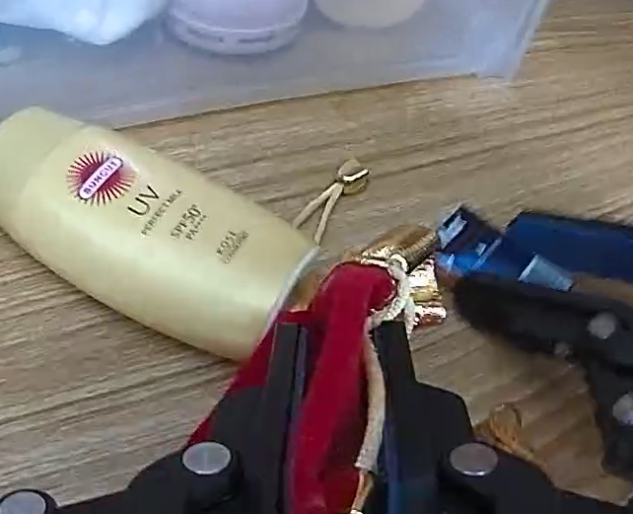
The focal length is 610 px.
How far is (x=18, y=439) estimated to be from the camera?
0.132m

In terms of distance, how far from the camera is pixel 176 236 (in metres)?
0.147

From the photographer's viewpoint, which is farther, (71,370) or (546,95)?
(546,95)

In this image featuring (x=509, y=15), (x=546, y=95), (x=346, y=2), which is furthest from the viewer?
(x=546, y=95)

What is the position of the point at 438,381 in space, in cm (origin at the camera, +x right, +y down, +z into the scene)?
(3.3, 3.5, 16.4)

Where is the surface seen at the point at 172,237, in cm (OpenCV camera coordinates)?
(-3.5, -0.4, 14.6)

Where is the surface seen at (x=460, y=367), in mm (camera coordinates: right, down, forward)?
(41, 32, 168)

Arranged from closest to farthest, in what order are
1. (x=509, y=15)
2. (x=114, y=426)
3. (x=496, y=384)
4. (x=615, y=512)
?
(x=615, y=512)
(x=114, y=426)
(x=496, y=384)
(x=509, y=15)

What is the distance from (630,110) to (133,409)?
268mm

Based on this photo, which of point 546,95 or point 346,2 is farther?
point 546,95

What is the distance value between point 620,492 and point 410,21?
0.591 ft

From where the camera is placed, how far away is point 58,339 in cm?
15.1

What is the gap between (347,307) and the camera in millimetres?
111

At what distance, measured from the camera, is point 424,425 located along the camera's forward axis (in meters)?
0.088

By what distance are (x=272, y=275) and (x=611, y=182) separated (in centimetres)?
16.6

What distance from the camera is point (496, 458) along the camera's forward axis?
7.8cm

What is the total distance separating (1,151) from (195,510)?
129mm

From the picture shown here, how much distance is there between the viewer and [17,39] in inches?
6.12

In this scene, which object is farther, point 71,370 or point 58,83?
point 58,83

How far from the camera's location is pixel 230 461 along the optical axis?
0.078 m

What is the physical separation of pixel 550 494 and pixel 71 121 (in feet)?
0.513

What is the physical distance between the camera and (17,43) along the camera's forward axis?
157 millimetres
